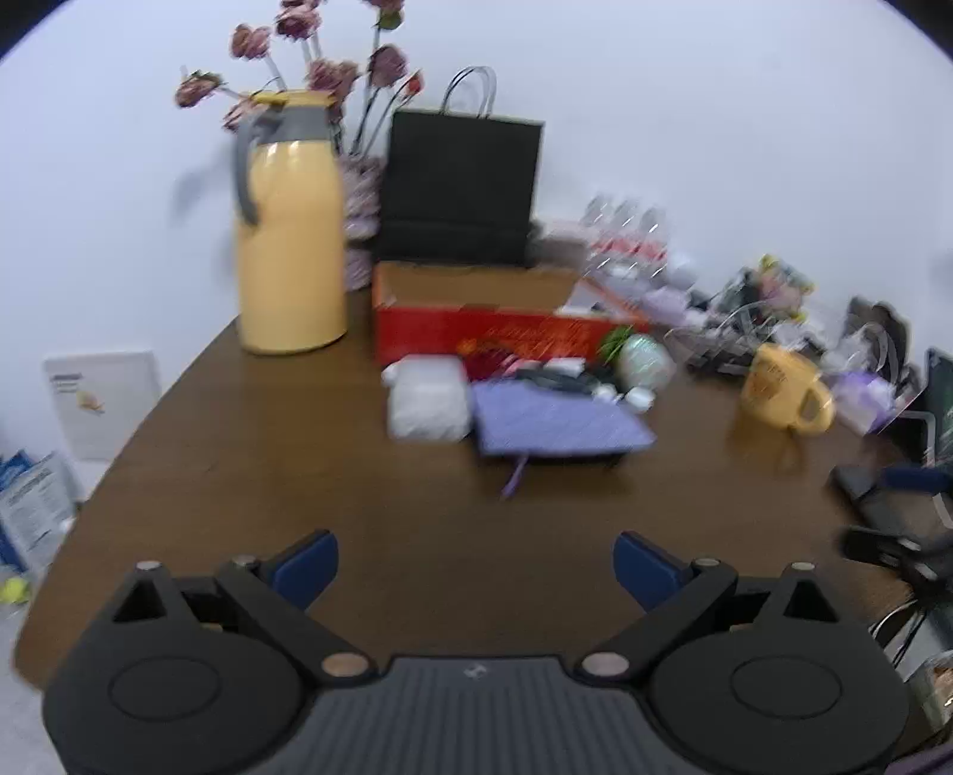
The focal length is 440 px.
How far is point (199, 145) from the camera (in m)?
0.597
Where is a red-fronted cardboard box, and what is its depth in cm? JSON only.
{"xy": [495, 334], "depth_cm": 48.2}
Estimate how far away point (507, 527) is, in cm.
29.4
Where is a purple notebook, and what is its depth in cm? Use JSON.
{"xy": [559, 419], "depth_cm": 36.3}
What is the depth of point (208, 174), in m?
0.635
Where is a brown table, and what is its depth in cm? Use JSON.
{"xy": [250, 452], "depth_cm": 32.7}
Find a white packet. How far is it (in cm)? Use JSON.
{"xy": [426, 396], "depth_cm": 35.4}
